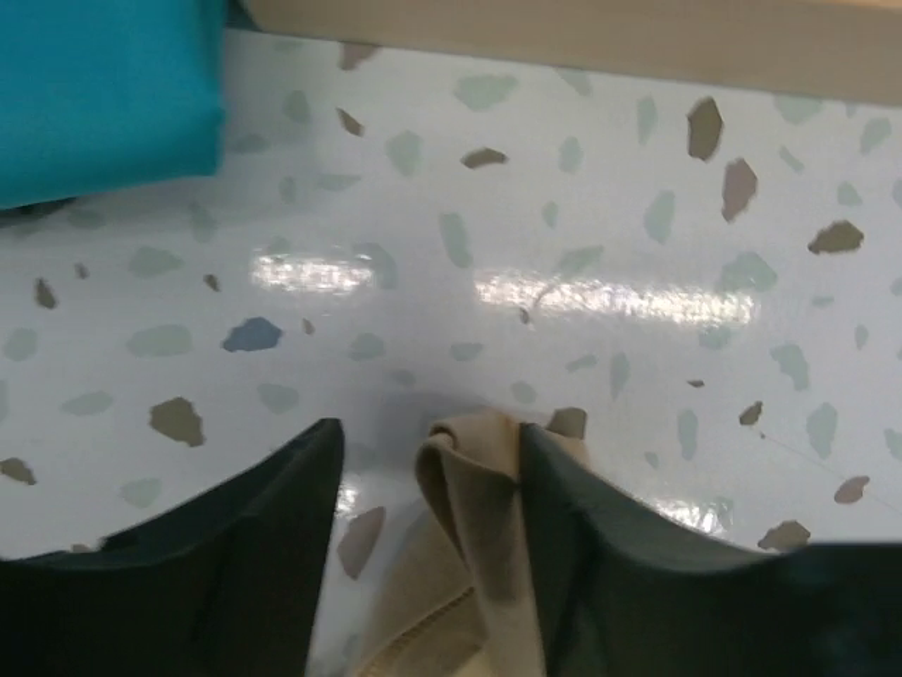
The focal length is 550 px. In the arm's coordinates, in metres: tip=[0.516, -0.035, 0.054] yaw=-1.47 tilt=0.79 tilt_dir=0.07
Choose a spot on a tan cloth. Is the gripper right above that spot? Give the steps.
Tan cloth: pixel (455, 605)
Spot straight below the gripper: (431, 409)
Error right in the image ≈ 0.007 m
Error up in the image ≈ -0.060 m
Image right, in the arm's axes = (cos(yaw), sin(yaw)) = (cos(-1.47), sin(-1.47)) = (0.101, -0.995)
Image up, in the arm's axes = (-sin(yaw), cos(yaw)) = (0.995, 0.101)
Move = error right * image right + error up * image up = 0.007 * (0.101, -0.995) + (-0.060) * (0.995, 0.101) = (-0.059, -0.013) m
Goal = tip + move = (0.516, -0.035) + (-0.059, -0.013) = (0.457, -0.048) m
Length of the move = sqrt((-0.059)^2 + (-0.013)^2) = 0.060 m
Lined up (within 0.02 m)? 0.060 >= 0.02, so no
